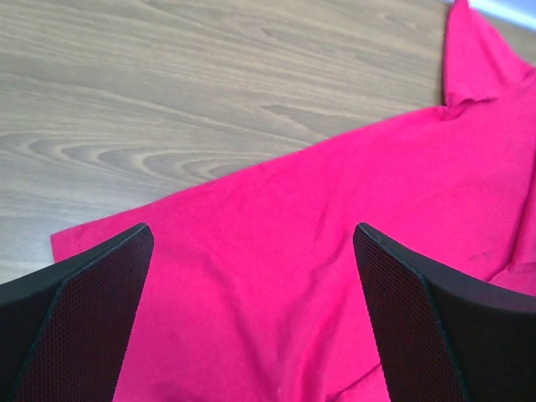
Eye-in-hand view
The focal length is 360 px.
In gripper-forward terms, how far away is the red cloth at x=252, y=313 from the tips? In centimetres, please. Roughly is fine. Answer in JSON.
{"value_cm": 3}
